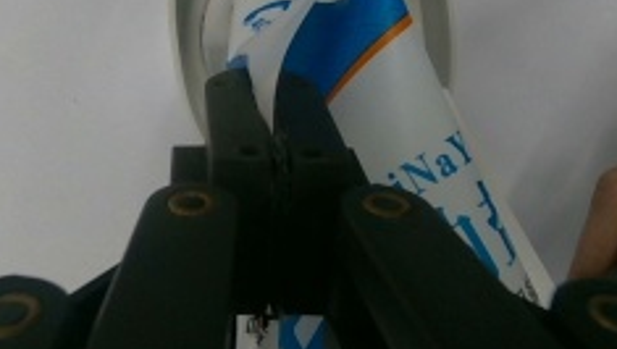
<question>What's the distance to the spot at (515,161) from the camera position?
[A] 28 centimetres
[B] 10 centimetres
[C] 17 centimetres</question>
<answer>[A] 28 centimetres</answer>
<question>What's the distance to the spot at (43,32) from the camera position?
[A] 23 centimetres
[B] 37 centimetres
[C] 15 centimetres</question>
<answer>[A] 23 centimetres</answer>
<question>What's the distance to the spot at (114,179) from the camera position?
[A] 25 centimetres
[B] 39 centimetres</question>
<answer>[A] 25 centimetres</answer>
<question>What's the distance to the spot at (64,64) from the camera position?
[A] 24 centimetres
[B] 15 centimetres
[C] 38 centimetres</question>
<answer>[A] 24 centimetres</answer>
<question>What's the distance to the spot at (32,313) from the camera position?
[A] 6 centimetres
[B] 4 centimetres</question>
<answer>[A] 6 centimetres</answer>
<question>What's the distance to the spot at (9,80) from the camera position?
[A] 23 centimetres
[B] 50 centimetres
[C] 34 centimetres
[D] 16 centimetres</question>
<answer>[A] 23 centimetres</answer>
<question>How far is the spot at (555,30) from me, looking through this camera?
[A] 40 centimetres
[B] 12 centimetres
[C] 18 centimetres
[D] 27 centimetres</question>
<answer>[D] 27 centimetres</answer>
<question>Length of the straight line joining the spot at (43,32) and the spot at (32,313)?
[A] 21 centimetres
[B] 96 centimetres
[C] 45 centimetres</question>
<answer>[A] 21 centimetres</answer>
